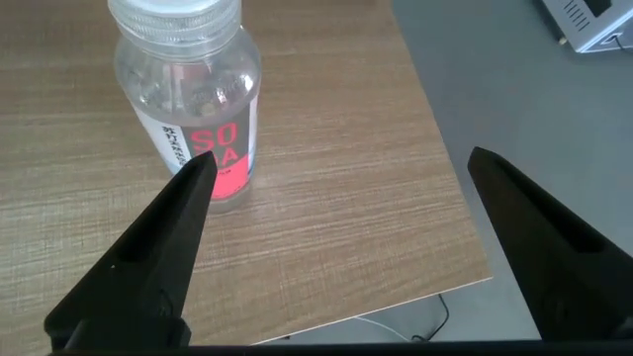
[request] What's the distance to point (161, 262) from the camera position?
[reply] 7.5 cm.
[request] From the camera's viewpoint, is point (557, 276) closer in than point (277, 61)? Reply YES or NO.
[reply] YES.
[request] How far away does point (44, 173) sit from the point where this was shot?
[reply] 24.9 cm.
